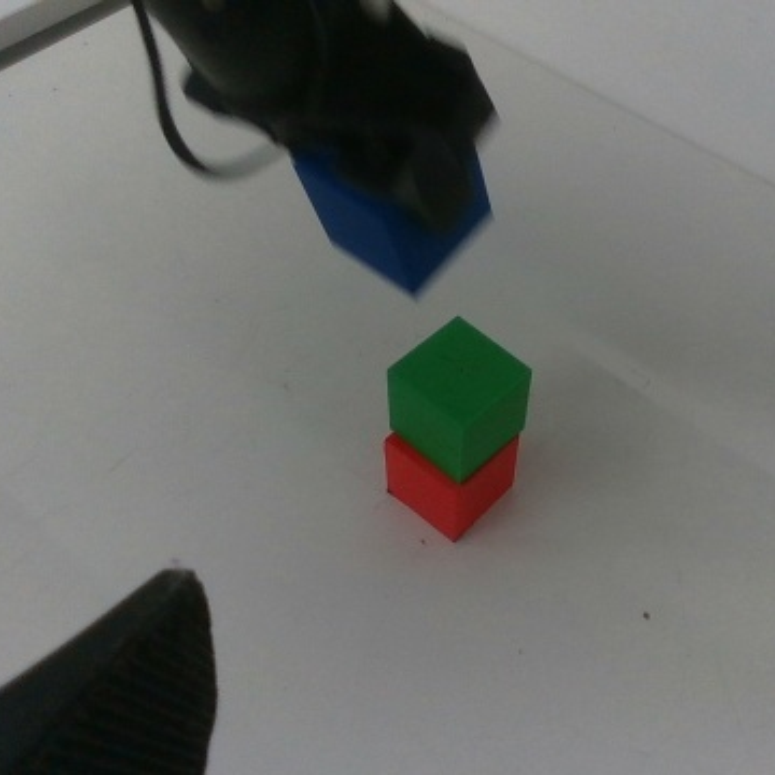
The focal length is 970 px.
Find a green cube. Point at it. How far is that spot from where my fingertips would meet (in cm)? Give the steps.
Where the fingertips would meet: at (502, 654), depth ≈ 11.9 cm
Green cube: at (459, 379), depth ≈ 45.5 cm
Ahead = object depth − fingertip depth = 45.5 − 11.9 = 33.6 cm
Right of the fingertips ≈ 0.1 cm
Down from the fingertips ≈ -3.8 cm
Total distance = √(ahead² + right² + down²) = √(33.6² + 0.1² + (-3.8)²) = 33.8 cm
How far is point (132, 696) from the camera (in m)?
0.093
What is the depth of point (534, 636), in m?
0.486
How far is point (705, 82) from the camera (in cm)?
68.5
